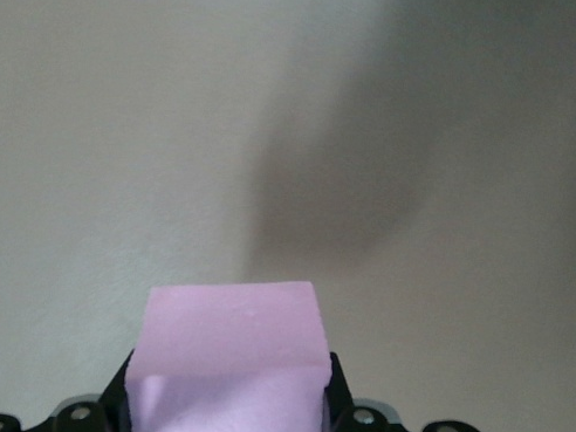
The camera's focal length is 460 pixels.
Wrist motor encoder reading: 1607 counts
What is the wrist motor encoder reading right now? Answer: The wrist motor encoder reads 1607 counts.
How far away from the viewer does the pink block located at column 231, row 364 sit? In centimeters, please. Answer: About 13.1 centimetres.
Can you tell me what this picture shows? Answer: A pink block sits between black gripper parts at the bottom edge, in front of a plain pale grey surface with a soft shadow on it.
How far from the camera would you say pixel column 102, row 112 is? In centimeters, please. Answer: About 25.9 centimetres.
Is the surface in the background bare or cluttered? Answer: Bare, apart from a shadow
